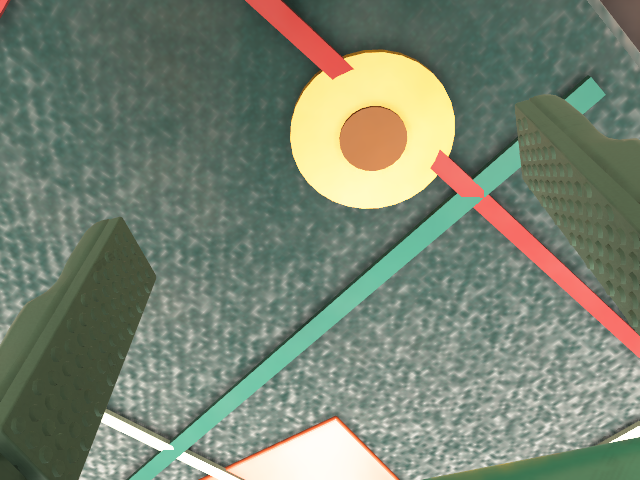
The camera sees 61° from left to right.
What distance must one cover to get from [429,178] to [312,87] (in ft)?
0.198

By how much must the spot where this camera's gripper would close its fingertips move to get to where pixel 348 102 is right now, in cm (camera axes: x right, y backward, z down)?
(1.1, -5.7, -4.0)

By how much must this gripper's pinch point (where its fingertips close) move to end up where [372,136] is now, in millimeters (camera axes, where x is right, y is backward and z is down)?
(20, -63, -28)

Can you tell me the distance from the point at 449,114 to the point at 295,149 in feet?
0.199

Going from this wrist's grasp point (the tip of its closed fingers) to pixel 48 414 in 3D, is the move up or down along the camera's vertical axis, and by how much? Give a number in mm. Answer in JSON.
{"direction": "down", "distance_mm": 43}

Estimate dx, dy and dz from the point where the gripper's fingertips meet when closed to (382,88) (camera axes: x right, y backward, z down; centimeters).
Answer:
(2.3, -5.5, -4.5)

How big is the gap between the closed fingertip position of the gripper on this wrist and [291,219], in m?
0.091

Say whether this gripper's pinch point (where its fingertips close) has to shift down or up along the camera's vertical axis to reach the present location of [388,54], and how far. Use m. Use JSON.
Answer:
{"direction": "up", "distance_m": 0.055}

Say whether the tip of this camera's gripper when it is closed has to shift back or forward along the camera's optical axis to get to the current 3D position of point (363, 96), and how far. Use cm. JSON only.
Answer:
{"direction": "forward", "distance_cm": 5.6}

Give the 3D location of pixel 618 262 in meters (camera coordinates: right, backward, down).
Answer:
(0.050, -0.092, 0.004)

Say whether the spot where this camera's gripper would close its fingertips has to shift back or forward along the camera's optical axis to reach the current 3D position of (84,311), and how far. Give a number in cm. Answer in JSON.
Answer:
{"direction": "back", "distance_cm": 2.6}

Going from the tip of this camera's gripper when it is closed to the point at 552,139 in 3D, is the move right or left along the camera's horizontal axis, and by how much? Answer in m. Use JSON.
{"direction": "right", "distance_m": 0.048}

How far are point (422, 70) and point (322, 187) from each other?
0.195ft

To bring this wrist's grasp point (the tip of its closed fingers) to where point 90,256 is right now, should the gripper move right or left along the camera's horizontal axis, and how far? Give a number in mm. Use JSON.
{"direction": "left", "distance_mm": 55}

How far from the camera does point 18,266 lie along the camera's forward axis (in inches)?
9.70

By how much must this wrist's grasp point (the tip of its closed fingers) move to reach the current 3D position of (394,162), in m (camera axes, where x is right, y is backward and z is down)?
(0.029, -0.069, -0.019)

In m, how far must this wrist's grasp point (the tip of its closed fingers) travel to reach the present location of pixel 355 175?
0.076

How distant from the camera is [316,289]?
0.842ft

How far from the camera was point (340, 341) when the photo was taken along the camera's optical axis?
0.274 m

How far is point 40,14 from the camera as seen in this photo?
0.623 ft
